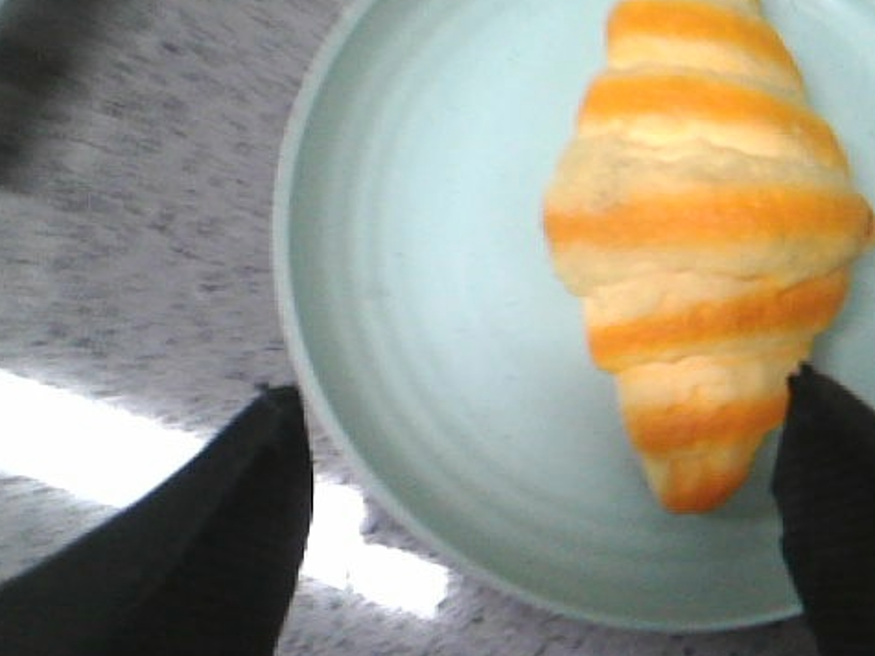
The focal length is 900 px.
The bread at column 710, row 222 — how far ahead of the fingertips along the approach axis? About 9.9 cm.
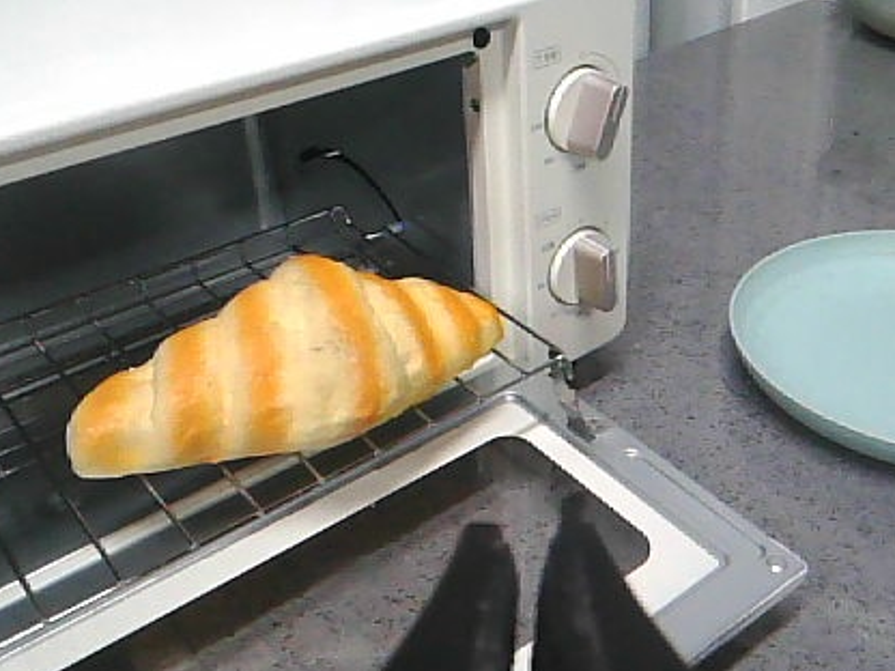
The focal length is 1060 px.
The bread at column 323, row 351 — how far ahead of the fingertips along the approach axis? About 22.9 cm.
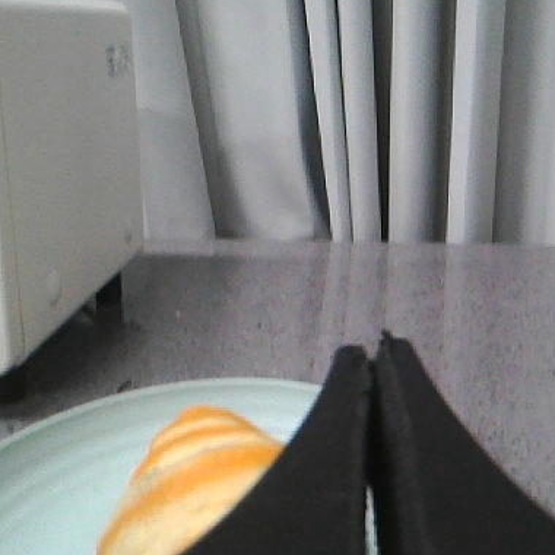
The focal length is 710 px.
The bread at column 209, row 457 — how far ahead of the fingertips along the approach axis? About 10.3 cm.
